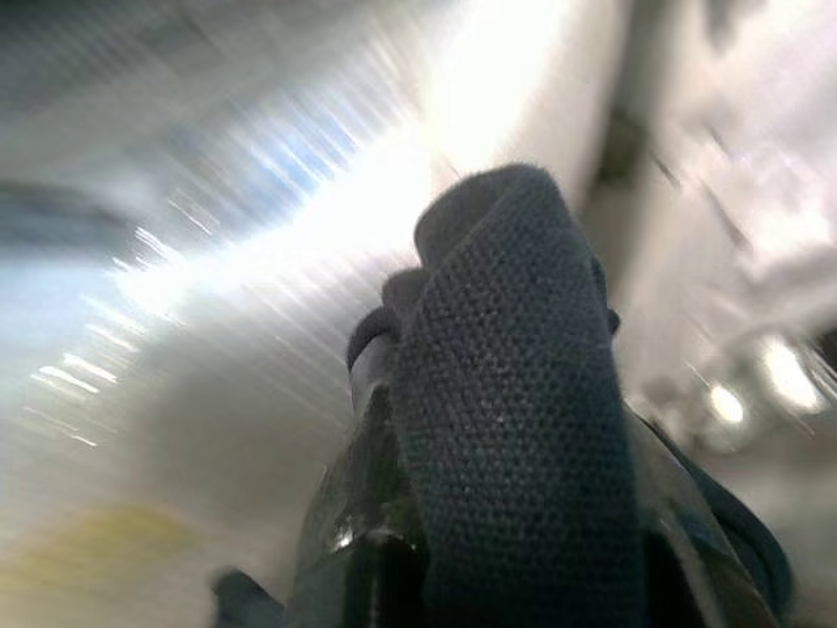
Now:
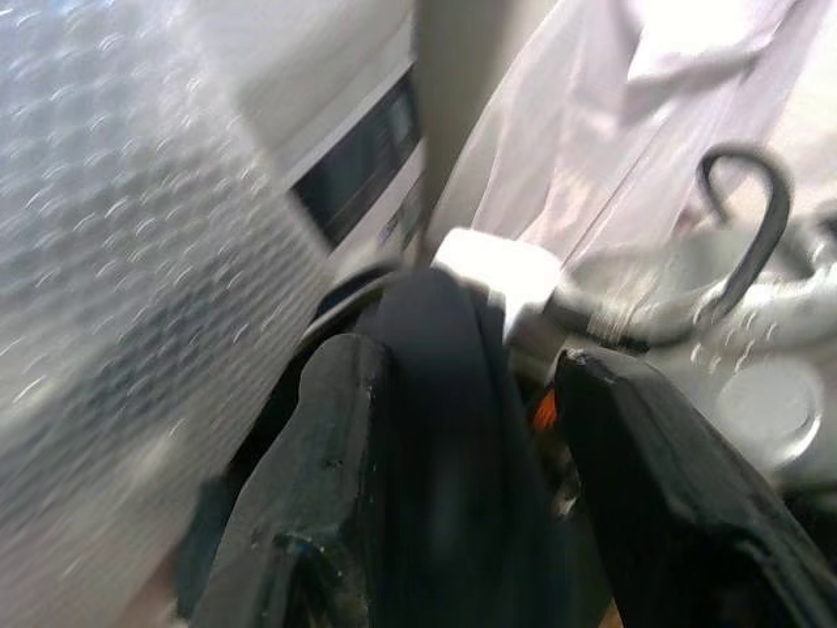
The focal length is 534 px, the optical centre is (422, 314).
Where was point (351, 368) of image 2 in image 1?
on the gripper
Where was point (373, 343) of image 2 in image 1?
on the gripper
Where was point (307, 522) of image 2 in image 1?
on the gripper
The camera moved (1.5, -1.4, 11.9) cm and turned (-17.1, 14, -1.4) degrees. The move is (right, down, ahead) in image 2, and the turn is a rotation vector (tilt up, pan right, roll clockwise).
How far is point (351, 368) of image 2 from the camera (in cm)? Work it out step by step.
Match in image 1: it moves with the camera, so can't triangulate
Estimated depth ≈ 8.0 cm
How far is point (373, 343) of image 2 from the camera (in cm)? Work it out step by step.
Match in image 1: it moves with the camera, so can't triangulate
Estimated depth ≈ 9.0 cm
